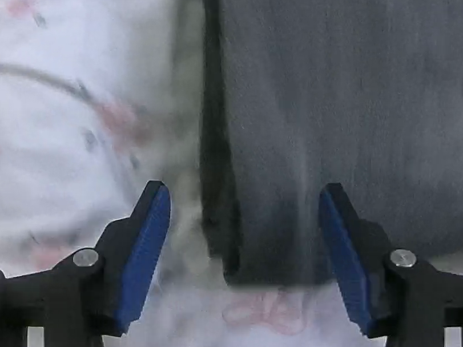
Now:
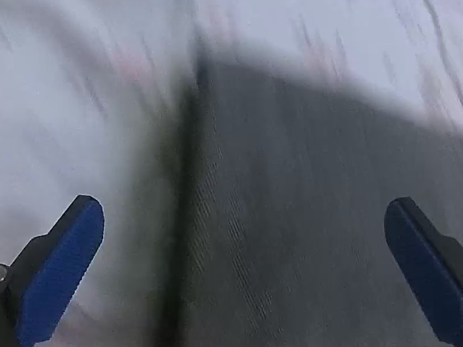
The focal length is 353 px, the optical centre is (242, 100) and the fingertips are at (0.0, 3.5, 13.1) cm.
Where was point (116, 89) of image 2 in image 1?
out of view
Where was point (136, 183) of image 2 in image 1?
[175, 13]
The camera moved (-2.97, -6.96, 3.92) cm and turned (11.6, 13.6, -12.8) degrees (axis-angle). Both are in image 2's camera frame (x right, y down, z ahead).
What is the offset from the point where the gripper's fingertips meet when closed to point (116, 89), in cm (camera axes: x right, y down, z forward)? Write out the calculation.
Same point in image 1: out of view, so can't triangulate
Depth by eye: about 17.6 cm
Right of the camera: about -6.6 cm
Down from the camera: about -0.6 cm
Offset = (right, down, depth) - fingertips = (-6.6, -0.6, 17.6) - (0.0, 3.5, 13.1) = (-6.6, -4.1, 4.5) cm
Between the fingers? no
